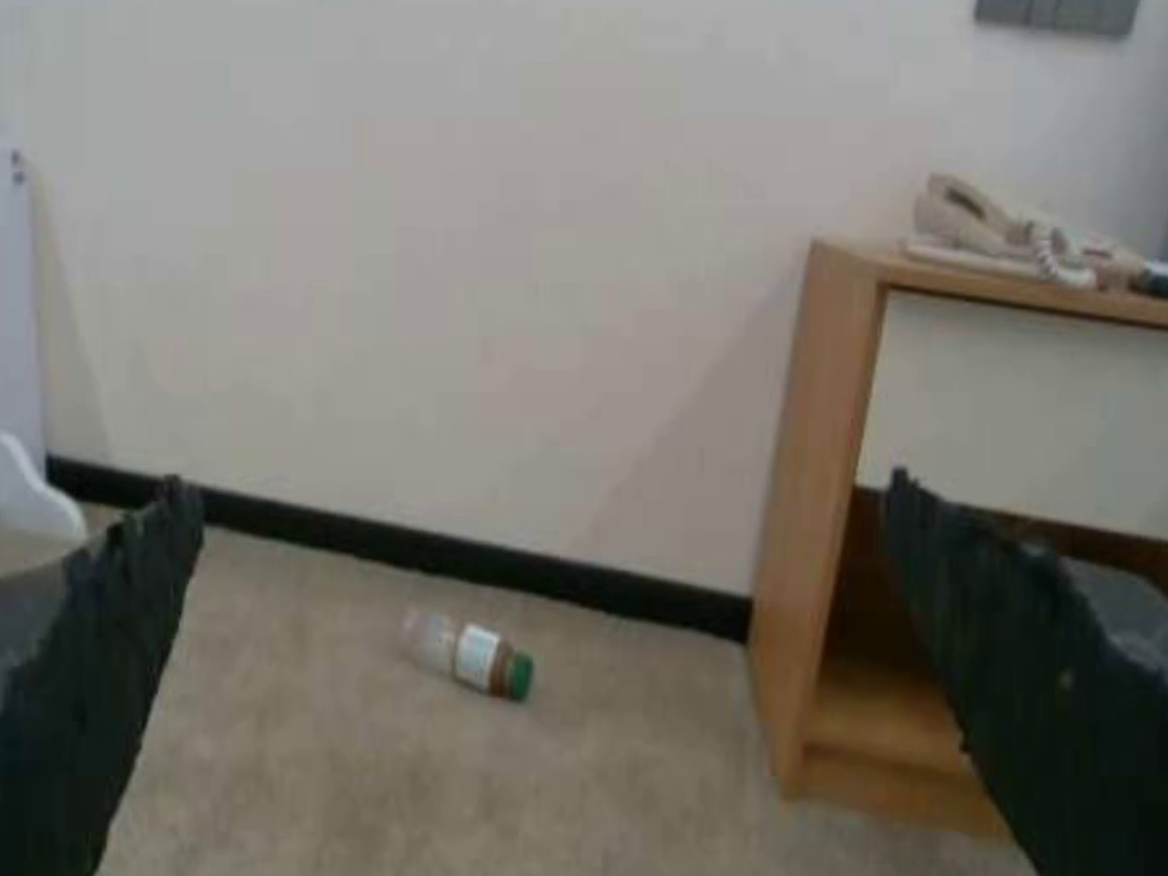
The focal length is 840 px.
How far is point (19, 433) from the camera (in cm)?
125.6
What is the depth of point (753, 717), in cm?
104.9
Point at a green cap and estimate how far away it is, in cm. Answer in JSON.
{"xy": [519, 672], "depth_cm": 100.8}
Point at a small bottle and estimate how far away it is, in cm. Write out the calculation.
Location: (469, 655)
Edge pixels: (404, 625), (532, 680)
Size in the image = √((532 − 404)² + (680 − 625)²) = 139 px
Actual size ≈ 18.0 cm
Depth = focal length × actual size / size in the image = 840 × 18.0 / 139 = 108.8 cm
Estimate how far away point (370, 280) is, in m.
1.170
